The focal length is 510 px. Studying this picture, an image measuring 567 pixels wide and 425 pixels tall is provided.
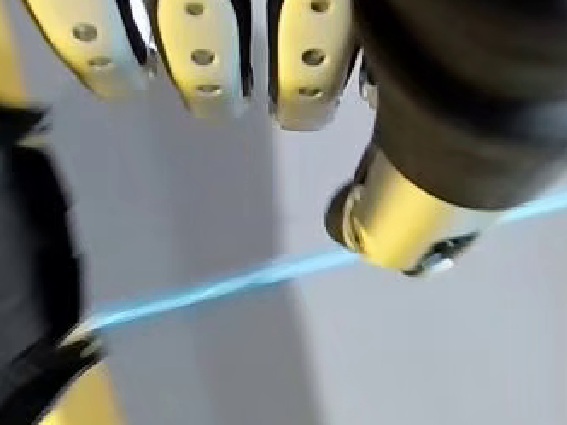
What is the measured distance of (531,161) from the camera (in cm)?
7.2

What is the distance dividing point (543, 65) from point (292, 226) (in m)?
0.77

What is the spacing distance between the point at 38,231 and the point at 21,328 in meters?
0.07

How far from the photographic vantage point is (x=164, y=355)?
2.594 ft

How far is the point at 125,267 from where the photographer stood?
2.506 ft

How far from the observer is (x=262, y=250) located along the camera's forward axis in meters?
0.81

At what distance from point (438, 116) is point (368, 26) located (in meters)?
0.02

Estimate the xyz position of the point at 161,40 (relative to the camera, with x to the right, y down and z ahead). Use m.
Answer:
(-0.022, -0.032, 0.093)

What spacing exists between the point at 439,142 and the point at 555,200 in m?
1.01

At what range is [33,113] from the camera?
0.906 ft

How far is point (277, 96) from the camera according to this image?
0.11 metres

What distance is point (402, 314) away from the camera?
0.89m

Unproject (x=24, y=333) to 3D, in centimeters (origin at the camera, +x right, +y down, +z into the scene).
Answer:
(-14.9, 6.9, 30.1)

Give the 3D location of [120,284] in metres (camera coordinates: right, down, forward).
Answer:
(-0.239, 0.103, 0.764)

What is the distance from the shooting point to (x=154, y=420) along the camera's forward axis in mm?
796

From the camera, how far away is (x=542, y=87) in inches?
2.42

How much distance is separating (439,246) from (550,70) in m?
0.05
